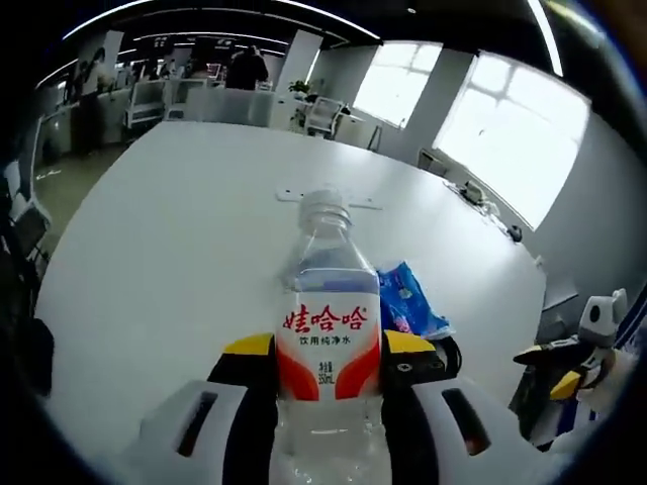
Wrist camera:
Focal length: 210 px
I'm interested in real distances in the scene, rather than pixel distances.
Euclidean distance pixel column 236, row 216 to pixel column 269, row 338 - 11.5 in
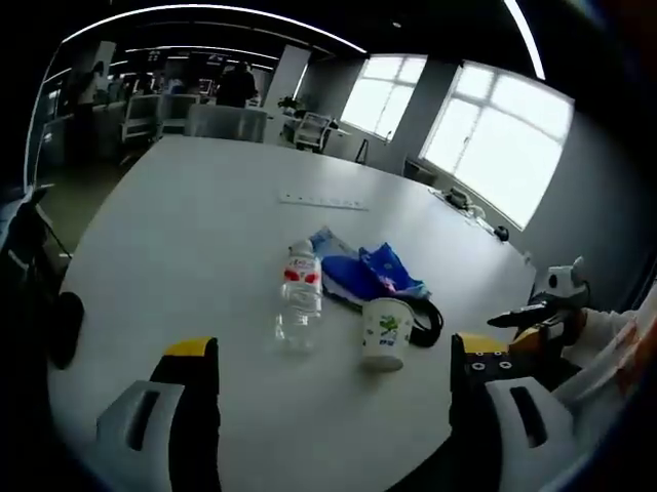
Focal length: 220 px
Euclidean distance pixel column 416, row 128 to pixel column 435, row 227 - 103.1 in
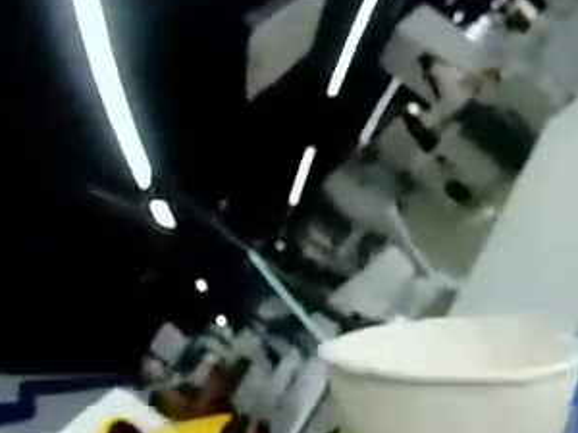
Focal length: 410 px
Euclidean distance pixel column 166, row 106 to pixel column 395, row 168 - 117.9 in
